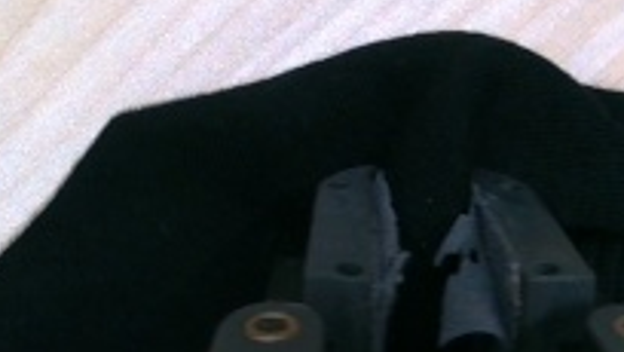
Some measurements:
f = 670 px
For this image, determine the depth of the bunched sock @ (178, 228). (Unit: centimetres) 9.9 cm
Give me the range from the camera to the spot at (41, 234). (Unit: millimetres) 100 mm
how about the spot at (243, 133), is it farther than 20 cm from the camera No
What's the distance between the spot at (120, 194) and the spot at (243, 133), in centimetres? 2.0 cm
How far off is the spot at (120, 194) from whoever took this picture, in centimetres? 10.0 cm
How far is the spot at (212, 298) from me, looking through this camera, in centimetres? 9.7 cm
